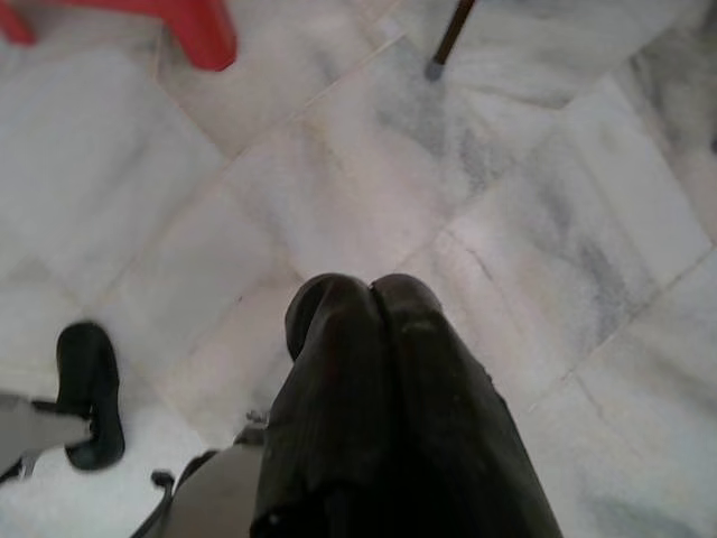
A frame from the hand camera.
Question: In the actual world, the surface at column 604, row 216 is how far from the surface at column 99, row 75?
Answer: About 77.2 centimetres

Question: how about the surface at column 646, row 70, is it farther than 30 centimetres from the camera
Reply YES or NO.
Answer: YES

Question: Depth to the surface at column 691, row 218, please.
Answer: About 69.5 centimetres

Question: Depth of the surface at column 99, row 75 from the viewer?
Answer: About 65.3 centimetres

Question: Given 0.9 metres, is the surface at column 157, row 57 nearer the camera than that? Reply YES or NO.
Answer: YES

